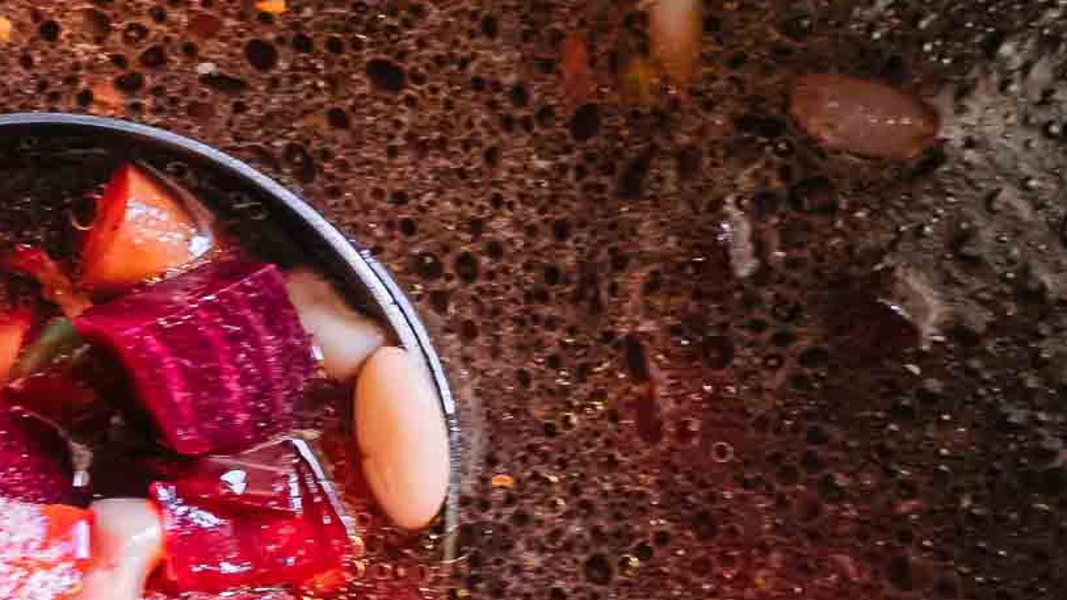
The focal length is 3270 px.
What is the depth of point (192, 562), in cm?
34.3
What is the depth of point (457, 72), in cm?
35.1
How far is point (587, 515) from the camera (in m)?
0.35
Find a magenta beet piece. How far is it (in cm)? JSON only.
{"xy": [209, 351], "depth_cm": 33.9}
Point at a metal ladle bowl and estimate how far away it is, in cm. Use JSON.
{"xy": [88, 170], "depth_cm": 35.2}
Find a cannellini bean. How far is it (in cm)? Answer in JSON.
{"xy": [400, 437], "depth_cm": 34.3}
